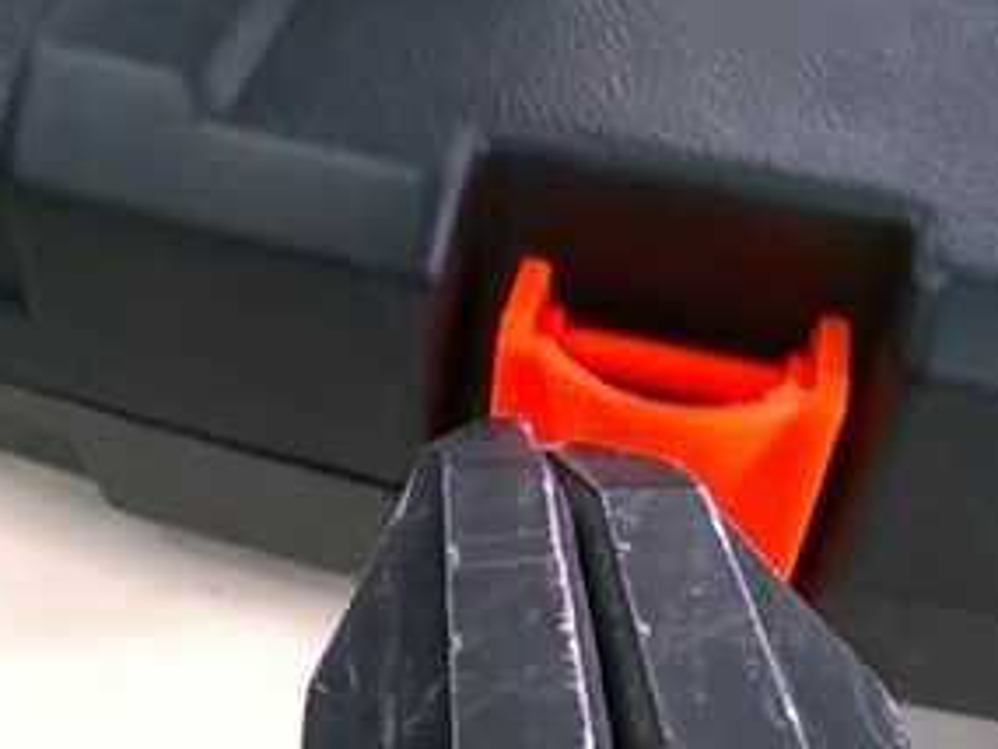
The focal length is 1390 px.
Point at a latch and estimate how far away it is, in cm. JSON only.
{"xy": [674, 355], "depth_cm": 11.9}
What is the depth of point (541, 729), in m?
0.06
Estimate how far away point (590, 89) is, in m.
0.12
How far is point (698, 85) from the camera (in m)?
0.12
